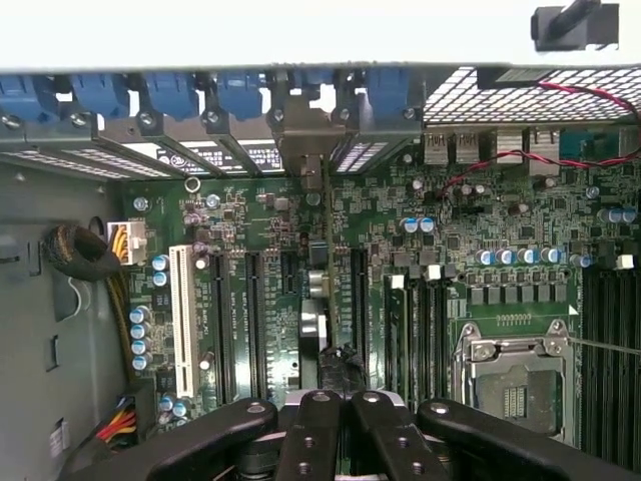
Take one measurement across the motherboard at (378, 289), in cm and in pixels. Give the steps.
True span ~ 27.5 cm
Edge pixels: (132, 280), (584, 298)
Span in the image = sqrt((584 - 132)**2 + (298 - 280)**2) = 452 px
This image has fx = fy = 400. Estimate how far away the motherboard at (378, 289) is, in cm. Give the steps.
Depth = focal length * true span / span in the image = 400 * 27.5 / 452 = 24.3 cm
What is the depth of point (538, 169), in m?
0.21
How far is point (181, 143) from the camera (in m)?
0.14
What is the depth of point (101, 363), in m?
0.21
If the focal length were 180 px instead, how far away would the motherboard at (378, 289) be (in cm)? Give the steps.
Depth = focal length * true span / span in the image = 180 * 27.5 / 452 = 11.0 cm
